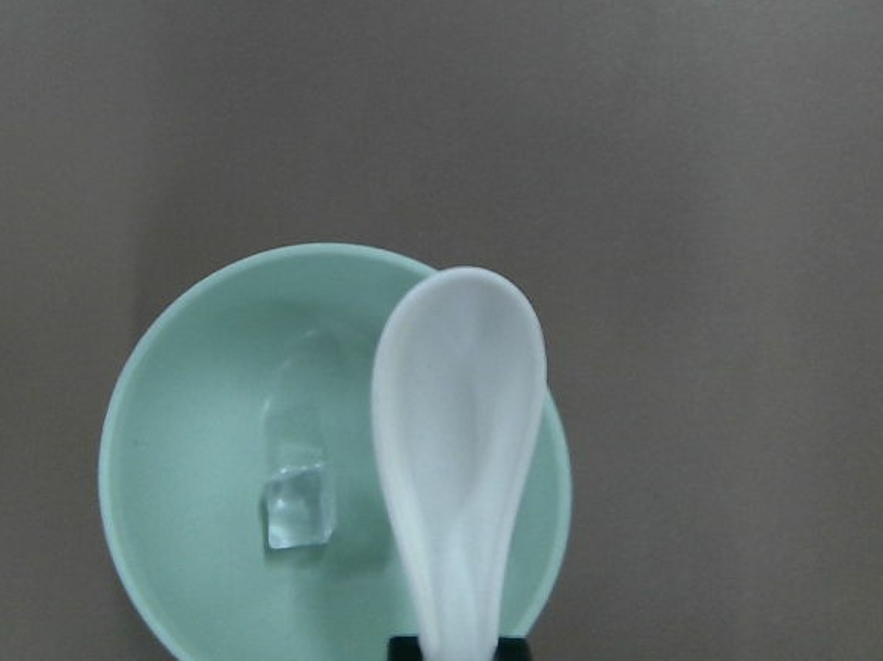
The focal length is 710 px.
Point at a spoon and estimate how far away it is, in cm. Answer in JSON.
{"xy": [456, 431], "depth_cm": 15.8}
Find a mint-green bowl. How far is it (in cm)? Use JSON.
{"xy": [188, 448], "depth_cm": 23.0}
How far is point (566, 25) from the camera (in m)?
0.25
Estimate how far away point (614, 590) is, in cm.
24.0
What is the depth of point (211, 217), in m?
0.26
